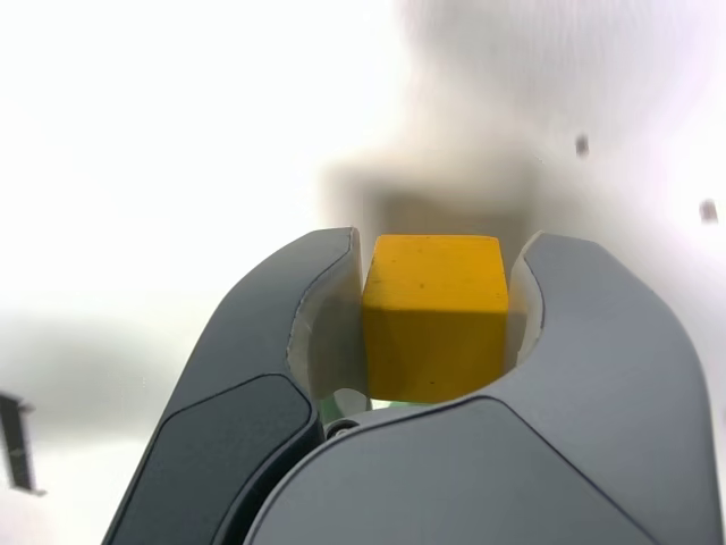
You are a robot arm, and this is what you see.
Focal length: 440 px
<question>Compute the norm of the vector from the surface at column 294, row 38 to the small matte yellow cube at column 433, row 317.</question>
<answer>0.110 m</answer>
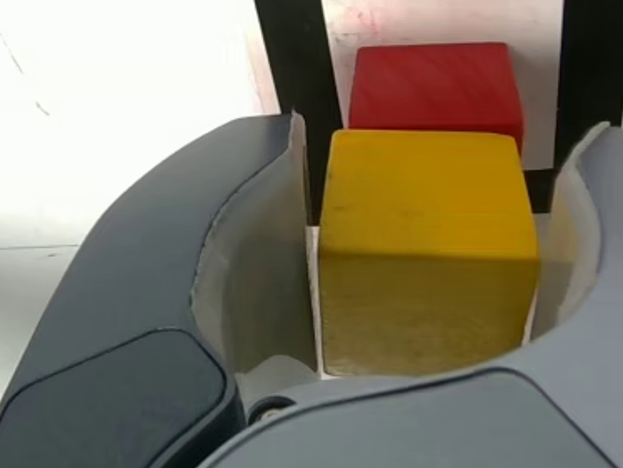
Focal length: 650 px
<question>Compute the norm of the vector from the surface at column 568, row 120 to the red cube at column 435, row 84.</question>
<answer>0.051 m</answer>
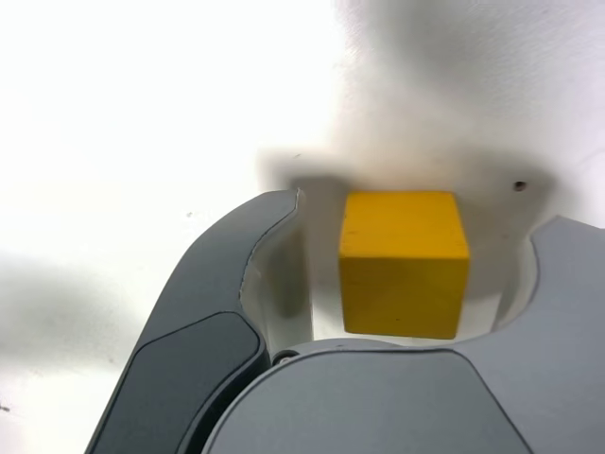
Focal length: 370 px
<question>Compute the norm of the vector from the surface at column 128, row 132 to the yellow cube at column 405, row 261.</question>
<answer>0.124 m</answer>
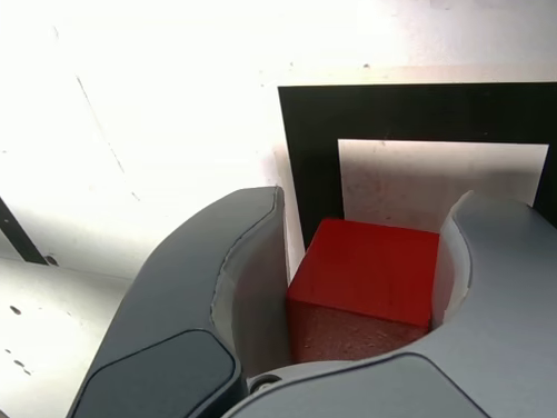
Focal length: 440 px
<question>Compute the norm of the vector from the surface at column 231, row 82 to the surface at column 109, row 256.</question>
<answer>0.135 m</answer>
